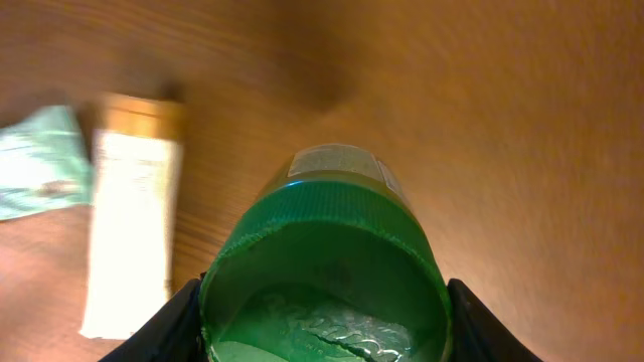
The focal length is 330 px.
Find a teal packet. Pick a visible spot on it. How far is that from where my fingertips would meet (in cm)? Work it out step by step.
Where the fingertips would meet: pixel (318, 299), depth ≈ 9.5 cm
Teal packet: pixel (45, 169), depth ≈ 25.7 cm
Ahead = object depth - fingertip depth = 25.7 - 9.5 = 16.2 cm
Right of the fingertips ≈ -21.7 cm
Down from the fingertips ≈ -4.3 cm
Straight-line distance = √(ahead² + right² + down²) = √(16.2² + (-21.7)² + (-4.3)²) = 27.4 cm
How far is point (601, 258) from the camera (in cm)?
22.7
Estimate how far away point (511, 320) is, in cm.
24.5
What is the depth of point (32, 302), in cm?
31.7
